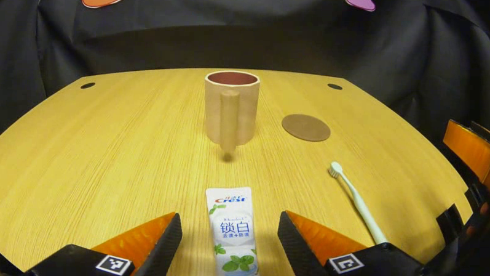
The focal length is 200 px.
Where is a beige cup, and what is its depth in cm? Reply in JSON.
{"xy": [235, 101], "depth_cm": 20.3}
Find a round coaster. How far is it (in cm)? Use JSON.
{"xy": [303, 125], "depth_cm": 32.0}
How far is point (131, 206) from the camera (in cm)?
17.6
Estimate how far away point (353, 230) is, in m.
0.16
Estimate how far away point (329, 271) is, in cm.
6.4
